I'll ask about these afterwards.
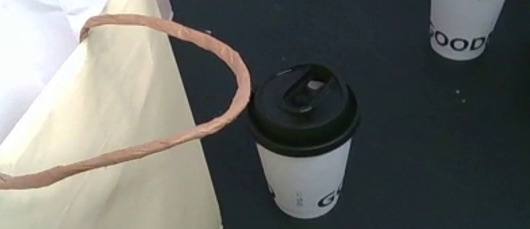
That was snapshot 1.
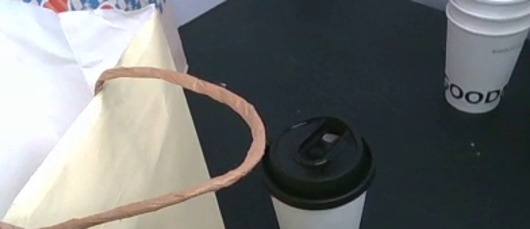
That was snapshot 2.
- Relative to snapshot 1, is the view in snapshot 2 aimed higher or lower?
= higher
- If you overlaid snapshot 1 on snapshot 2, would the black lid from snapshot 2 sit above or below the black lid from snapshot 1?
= below
